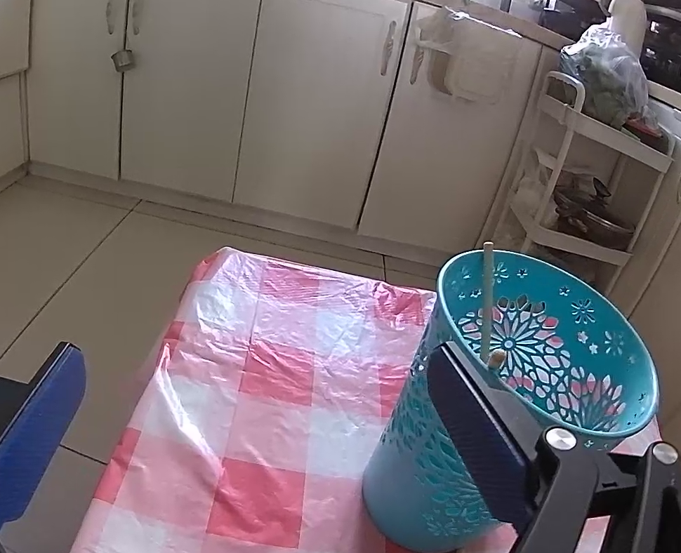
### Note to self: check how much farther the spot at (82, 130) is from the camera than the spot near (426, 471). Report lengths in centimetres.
Looks like 94.8 centimeters.

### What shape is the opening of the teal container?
The opening of the teal container is round.

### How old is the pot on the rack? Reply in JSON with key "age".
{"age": "can't tell from the photo"}

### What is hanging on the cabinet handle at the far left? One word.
Padlock

